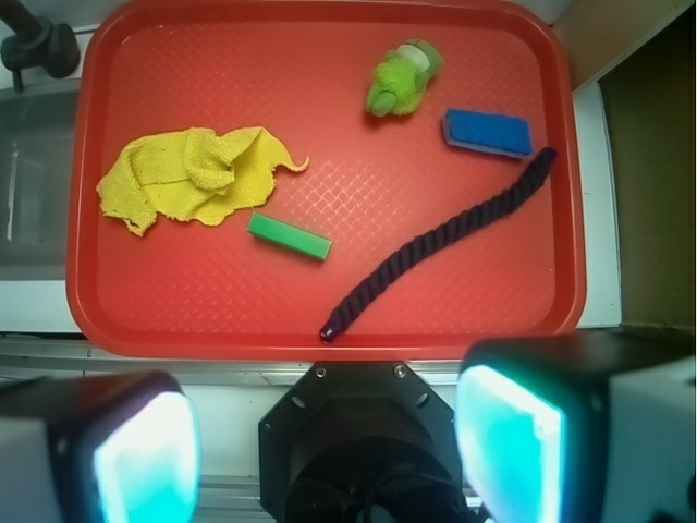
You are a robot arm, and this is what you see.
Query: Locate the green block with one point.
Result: (289,238)
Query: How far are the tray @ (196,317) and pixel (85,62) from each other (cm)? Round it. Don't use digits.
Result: Twenty-three centimetres.
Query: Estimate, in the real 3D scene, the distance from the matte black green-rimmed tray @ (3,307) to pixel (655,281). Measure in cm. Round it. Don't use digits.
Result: Not in view.
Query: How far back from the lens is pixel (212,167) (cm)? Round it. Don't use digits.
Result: Twenty-six centimetres.
